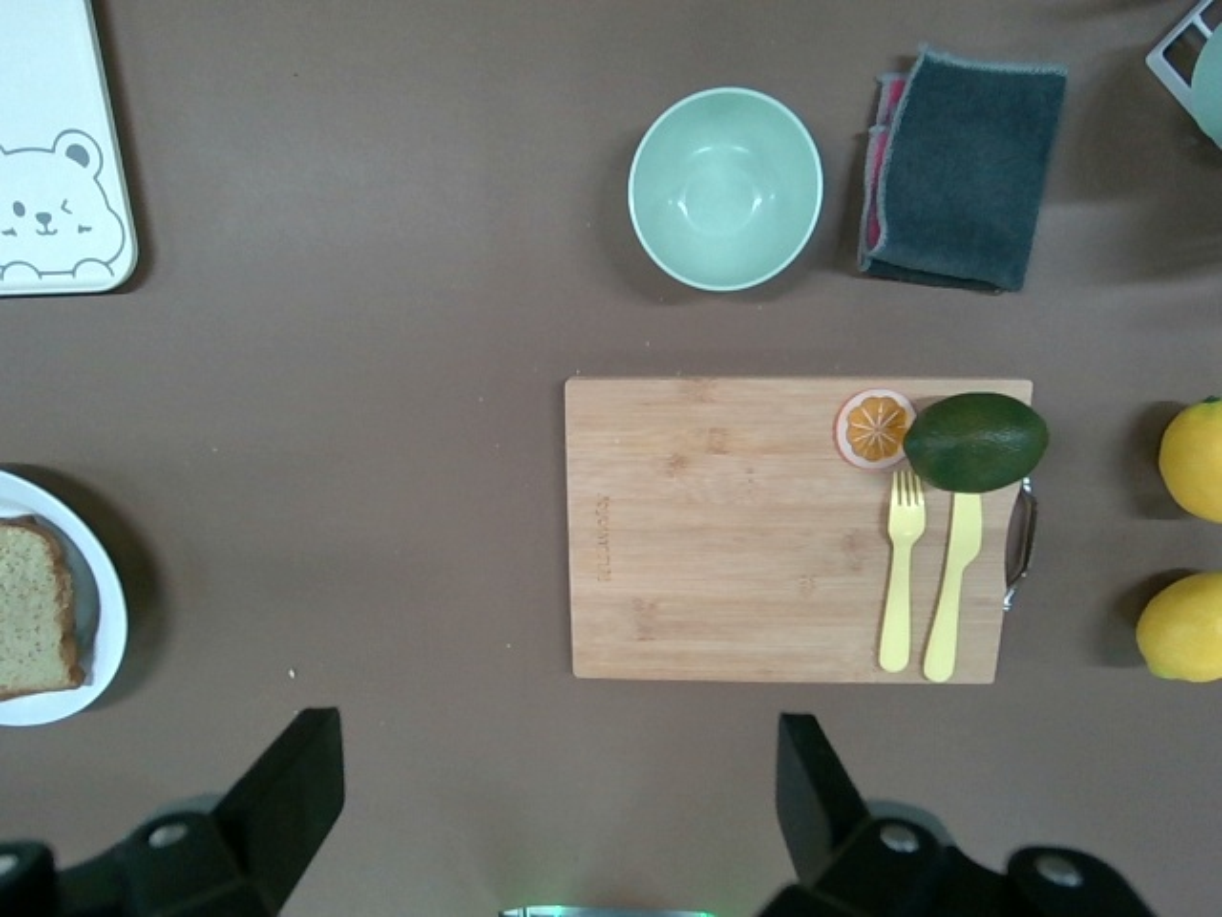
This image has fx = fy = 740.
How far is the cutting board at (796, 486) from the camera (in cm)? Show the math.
Physical size: about 24.0 cm
Opposite edges: (795, 682), (798, 378)
Apparent size = sqrt((798 - 795)^2 + (682 - 378)^2) = 304 px
Distance = focal length * physical size / apparent size = 740 * 24.0 / 304 = 58.4 cm
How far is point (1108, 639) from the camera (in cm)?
57.0
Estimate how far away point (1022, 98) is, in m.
0.471
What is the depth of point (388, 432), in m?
0.564
